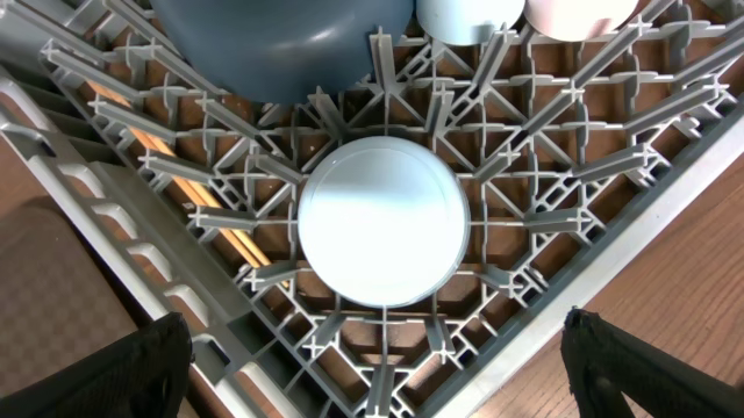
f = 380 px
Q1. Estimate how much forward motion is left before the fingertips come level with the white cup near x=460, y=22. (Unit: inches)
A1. 8.1

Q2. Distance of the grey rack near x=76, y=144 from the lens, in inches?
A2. 11.5

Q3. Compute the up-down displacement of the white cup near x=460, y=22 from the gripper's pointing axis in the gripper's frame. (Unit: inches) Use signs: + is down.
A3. -3.1

